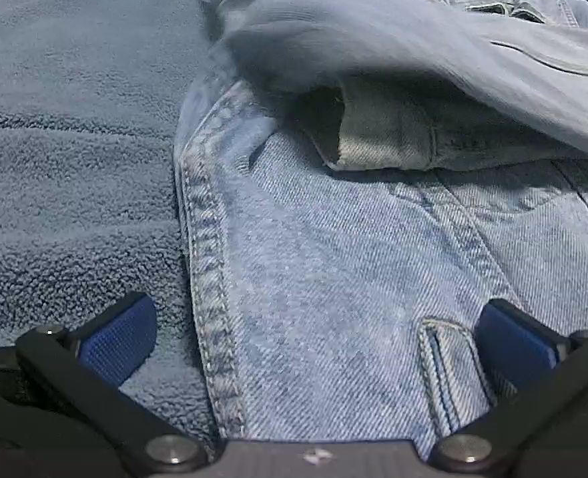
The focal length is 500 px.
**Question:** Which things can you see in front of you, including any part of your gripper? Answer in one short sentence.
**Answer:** I can see a denim jacket, a fuzzy grey-blue blanket and my gripper's two blue-padded fingers.

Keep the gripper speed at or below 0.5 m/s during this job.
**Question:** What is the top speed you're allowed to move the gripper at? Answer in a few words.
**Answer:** 0.5 m/s

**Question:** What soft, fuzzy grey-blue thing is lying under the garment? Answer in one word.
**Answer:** Blanket

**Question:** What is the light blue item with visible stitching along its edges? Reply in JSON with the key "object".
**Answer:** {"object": "denim jacket"}

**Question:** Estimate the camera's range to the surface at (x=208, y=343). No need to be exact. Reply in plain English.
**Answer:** The distance from the camera to the surface at (x=208, y=343) is 5 inches.

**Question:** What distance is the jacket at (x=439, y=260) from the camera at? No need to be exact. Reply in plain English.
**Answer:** From the lens, the jacket at (x=439, y=260) is about 6 inches away.

